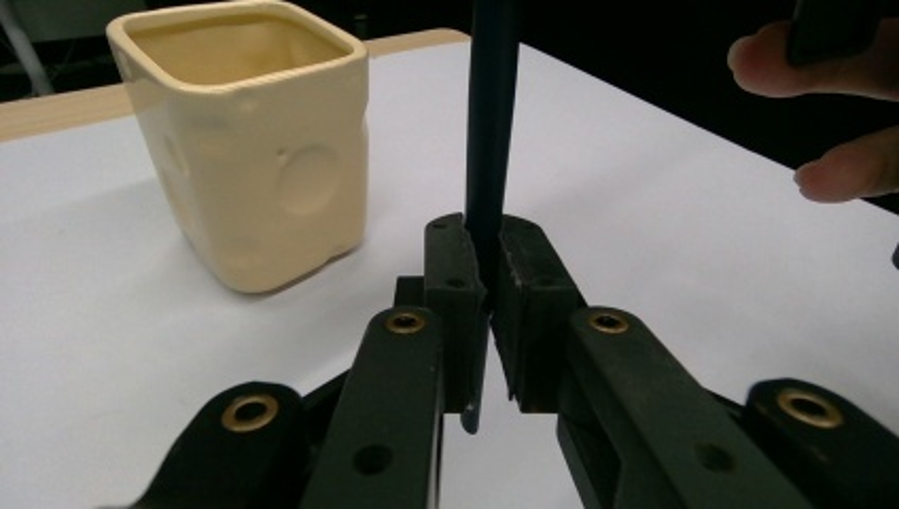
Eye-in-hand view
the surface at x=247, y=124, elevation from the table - 3.8 inches
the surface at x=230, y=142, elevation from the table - 3.6 inches
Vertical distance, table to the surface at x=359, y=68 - 4.2 inches
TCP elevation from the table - 4.3 inches
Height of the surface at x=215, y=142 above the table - 3.6 inches
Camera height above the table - 7.3 inches
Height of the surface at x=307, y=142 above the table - 3.3 inches
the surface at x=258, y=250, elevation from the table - 1.4 inches
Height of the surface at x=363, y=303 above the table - 0.0 inches
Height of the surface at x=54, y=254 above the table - 0.0 inches
